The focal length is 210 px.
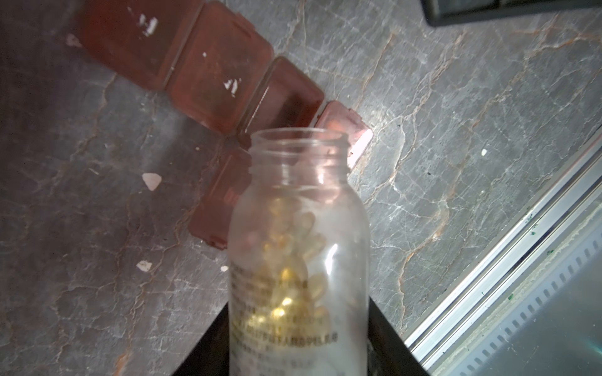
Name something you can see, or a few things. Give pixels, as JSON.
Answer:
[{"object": "uncapped clear bottle", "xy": [299, 260]}]

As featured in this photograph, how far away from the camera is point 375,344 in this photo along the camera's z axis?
7.1 centimetres

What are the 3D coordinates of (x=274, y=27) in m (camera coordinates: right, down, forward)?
(-0.011, -0.072, 0.102)

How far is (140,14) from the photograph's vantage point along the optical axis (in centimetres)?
7.2

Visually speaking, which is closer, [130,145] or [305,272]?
[305,272]

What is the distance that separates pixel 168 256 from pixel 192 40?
0.347ft

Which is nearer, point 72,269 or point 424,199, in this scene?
point 72,269

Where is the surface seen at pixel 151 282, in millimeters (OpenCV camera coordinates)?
(-87, 53, 125)

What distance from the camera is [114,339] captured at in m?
0.130

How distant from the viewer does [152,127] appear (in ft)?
0.335

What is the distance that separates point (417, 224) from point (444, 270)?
0.194ft

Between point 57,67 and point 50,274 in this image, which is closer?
point 57,67

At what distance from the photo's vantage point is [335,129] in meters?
0.101

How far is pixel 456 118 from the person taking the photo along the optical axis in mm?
141

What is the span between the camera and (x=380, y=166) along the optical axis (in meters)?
0.138

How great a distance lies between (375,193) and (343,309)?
0.310 ft

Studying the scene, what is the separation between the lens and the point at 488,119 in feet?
0.481

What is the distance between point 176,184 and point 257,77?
0.223 feet
